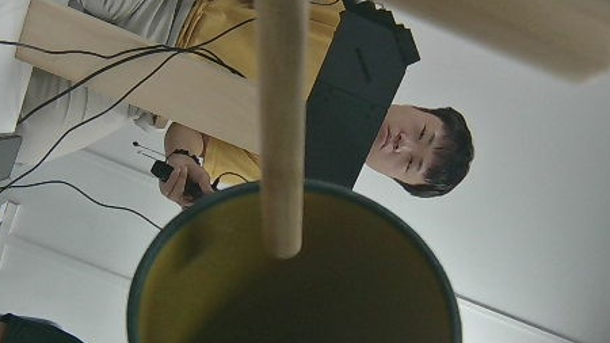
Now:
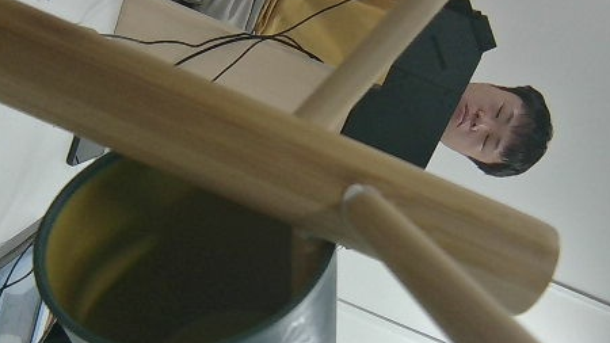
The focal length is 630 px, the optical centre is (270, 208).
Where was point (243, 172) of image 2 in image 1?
moved
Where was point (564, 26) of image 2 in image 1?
[479, 54]
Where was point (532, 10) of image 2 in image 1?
[448, 38]
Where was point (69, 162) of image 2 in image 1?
out of view
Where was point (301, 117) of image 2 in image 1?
moved
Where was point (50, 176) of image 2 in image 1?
out of view
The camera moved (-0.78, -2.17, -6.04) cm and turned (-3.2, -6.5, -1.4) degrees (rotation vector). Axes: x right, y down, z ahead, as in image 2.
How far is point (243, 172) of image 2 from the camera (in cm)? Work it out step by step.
Same point in image 1: it moved, so can't triangulate
Depth ~ 13.6 cm
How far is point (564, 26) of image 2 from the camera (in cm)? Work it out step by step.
Same point in image 1: (479, 54)
Lens distortion: small
Without the rotation = (479, 54) rotated by (3.2, 6.5, 1.4) degrees = (570, 14)
Parallax in y = 14 - 26 = -12 px
Pixels from centre = 14 - 208 = -194 px
Depth = (focal length * move down - pixels from centre * move ahead) / parallax = (630 * (-2.17) - (-194) * (-6.04)) / (-12) = (-1367.1 - 1171.76) / (-12) = -2538.86 / (-12) = 211.6 cm
